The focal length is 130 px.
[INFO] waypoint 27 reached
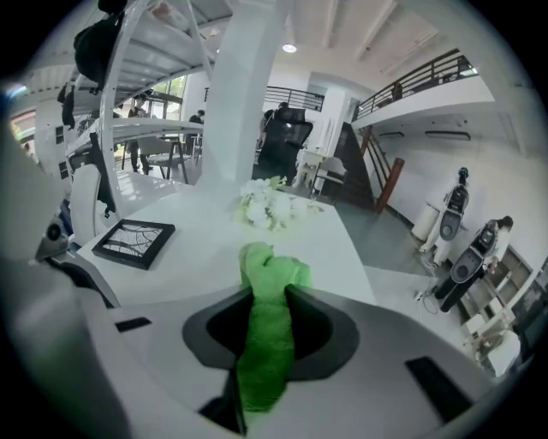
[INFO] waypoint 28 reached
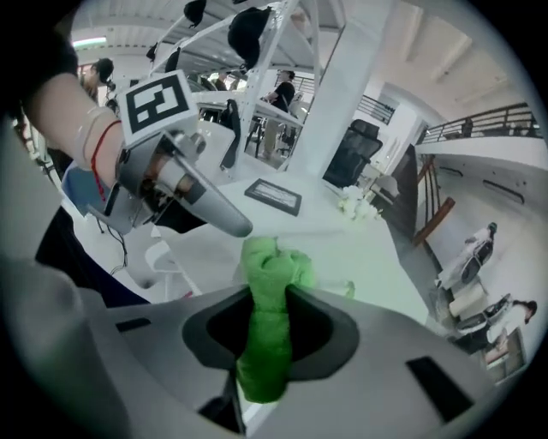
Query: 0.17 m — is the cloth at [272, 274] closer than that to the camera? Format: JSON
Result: {"result": true}
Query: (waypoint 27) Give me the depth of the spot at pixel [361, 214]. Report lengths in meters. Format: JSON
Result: {"result_m": 2.12}
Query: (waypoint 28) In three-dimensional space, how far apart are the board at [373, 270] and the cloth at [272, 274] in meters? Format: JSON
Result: {"result_m": 0.32}
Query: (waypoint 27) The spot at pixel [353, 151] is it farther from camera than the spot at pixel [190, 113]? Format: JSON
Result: {"result": false}
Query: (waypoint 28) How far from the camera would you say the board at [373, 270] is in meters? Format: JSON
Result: {"result_m": 0.27}
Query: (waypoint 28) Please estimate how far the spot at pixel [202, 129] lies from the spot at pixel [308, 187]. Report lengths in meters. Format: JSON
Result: {"result_m": 0.54}
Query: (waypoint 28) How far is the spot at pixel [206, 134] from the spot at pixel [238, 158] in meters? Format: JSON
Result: {"result_m": 0.19}
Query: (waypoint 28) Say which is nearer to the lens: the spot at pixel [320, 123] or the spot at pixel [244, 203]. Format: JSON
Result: {"result": "spot at pixel [244, 203]"}
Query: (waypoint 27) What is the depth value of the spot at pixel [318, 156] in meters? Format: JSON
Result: {"result_m": 2.12}
